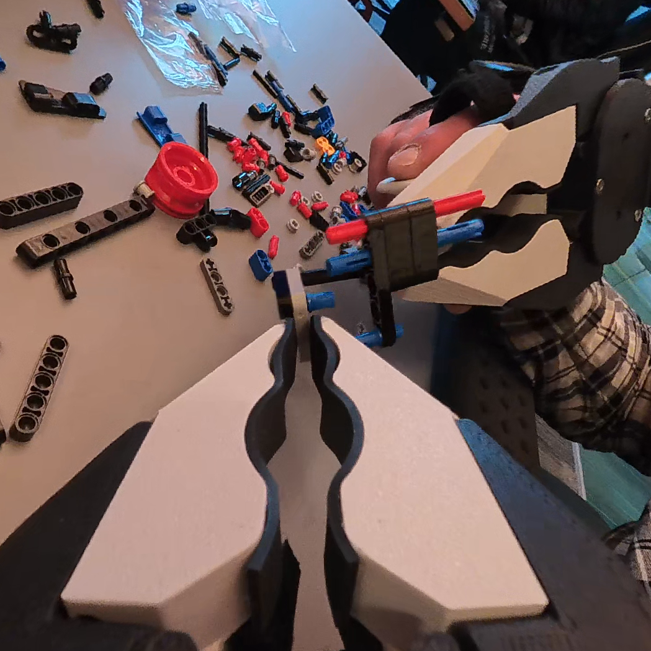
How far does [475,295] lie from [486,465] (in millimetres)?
108

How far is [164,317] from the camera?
0.722 ft

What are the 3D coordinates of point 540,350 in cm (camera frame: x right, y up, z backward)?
(15.7, -2.2, -37.3)

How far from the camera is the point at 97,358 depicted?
0.189 m

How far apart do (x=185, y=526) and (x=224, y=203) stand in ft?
0.789

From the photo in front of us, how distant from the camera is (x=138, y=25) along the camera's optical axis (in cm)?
31.6

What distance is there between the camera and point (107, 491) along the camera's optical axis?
76 millimetres

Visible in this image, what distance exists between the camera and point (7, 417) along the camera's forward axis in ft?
0.515

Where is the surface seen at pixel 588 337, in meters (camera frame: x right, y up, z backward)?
(0.190, -0.012, -0.372)

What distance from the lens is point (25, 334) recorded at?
0.175 m

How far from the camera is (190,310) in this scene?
0.232 meters

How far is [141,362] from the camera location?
20.1 centimetres

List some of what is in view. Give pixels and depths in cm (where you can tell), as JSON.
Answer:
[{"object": "assembly", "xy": [398, 242], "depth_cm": 14.0}, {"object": "grey table", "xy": [110, 426]}, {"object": "red wheel hub", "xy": [180, 184], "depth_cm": 24.1}]

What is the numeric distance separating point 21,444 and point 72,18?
24.0 centimetres
